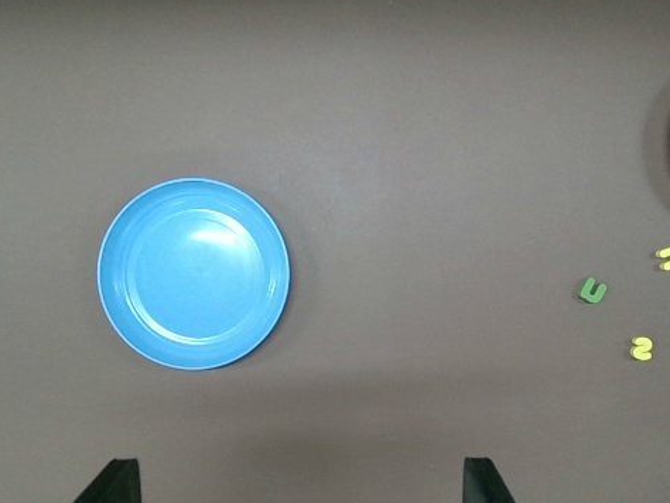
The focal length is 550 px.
the blue plate how wide -> 196 mm
